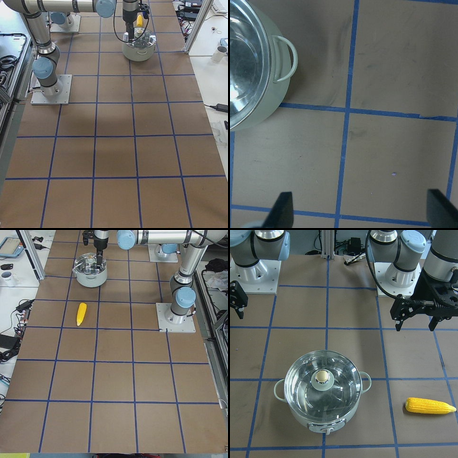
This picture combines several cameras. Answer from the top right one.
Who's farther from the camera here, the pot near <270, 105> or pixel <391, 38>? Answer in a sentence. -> Pixel <391, 38> is further.
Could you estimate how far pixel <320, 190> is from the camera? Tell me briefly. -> Estimated at 48.6 centimetres.
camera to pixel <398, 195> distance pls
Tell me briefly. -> About 48.4 centimetres from the camera.
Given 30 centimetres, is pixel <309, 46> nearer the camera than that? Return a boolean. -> false
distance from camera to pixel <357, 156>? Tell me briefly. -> Looks like 47.7 centimetres.
